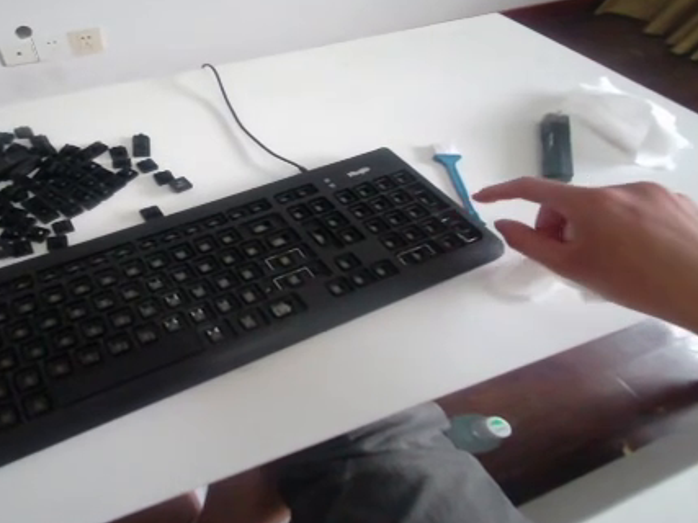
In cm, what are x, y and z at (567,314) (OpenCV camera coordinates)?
(13.8, 4.1, 42.2)

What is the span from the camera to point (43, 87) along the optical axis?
41.15 inches

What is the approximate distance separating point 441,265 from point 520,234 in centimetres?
5.9

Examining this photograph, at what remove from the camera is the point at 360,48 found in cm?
59.8

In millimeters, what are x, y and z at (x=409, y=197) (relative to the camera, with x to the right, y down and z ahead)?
(44, -69, 430)

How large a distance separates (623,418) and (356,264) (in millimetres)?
1004

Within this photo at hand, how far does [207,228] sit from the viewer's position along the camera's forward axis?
369 mm

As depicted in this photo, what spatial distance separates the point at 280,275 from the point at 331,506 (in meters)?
0.281

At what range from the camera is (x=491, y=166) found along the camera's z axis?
0.485 metres

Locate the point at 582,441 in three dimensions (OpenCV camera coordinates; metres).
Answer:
(0.377, 0.400, 1.166)

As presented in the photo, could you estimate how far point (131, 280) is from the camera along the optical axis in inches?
13.12

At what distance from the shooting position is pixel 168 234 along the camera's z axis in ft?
1.180

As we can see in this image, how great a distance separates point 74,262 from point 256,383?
160 millimetres

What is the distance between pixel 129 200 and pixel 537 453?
1022 mm

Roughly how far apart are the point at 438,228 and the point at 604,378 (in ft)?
3.162

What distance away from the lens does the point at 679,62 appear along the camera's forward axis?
209.6 centimetres

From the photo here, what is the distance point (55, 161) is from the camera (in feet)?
1.244

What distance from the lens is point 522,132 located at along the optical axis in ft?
1.727
